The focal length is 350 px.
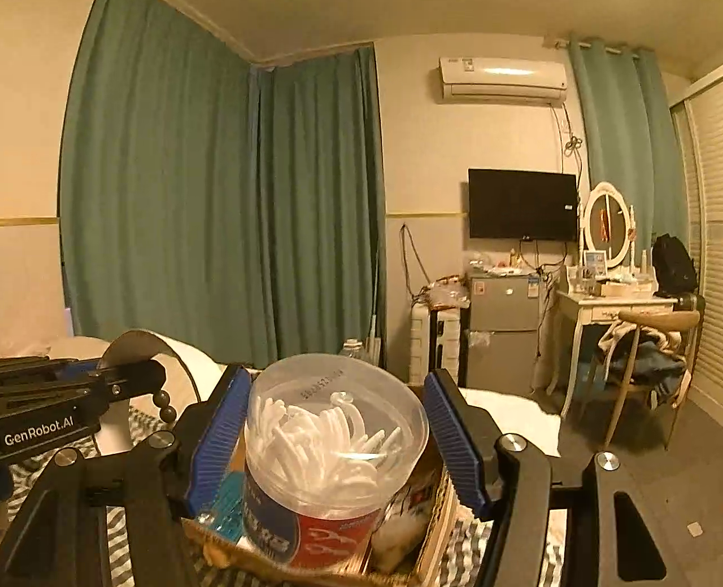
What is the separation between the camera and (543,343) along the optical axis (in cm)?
192.1

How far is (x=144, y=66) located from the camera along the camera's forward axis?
1.133 metres

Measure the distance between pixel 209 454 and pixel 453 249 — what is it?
2093 millimetres

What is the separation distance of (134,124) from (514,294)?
1989mm

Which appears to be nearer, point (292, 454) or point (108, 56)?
point (292, 454)

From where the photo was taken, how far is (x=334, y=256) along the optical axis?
90.04 inches

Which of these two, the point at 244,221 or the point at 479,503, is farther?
the point at 244,221

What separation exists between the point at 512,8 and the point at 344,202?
1.704 metres

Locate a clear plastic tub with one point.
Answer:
(333, 445)

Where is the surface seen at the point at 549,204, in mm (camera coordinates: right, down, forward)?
(1127, -514, 1813)

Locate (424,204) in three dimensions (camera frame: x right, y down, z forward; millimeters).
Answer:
(390, -541, 2074)

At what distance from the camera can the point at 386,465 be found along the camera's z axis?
0.107 m

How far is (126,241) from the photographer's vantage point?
119.9 centimetres

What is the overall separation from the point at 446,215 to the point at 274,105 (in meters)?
1.451

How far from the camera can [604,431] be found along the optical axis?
1392 millimetres

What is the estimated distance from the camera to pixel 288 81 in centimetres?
217.3

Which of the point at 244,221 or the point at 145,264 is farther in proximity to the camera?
the point at 244,221

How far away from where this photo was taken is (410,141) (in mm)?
2042

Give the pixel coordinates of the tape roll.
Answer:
(141, 349)
